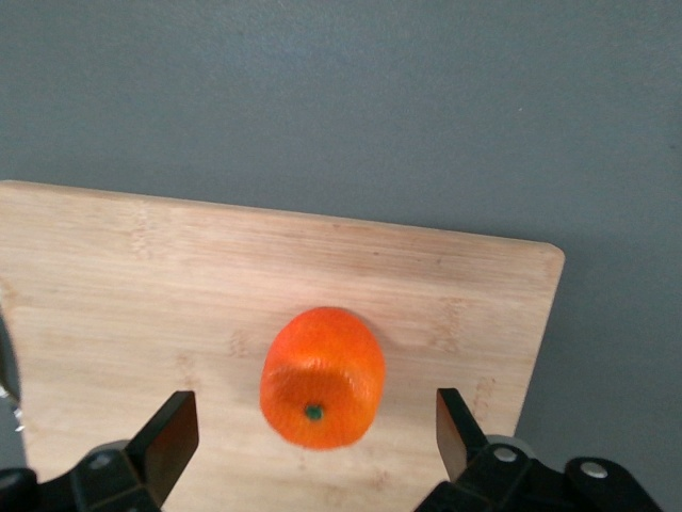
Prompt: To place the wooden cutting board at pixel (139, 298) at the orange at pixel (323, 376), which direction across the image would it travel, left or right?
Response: right

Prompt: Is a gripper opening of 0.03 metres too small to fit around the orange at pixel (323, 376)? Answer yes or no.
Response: yes

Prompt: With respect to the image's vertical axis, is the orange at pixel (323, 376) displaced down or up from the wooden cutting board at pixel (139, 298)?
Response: down

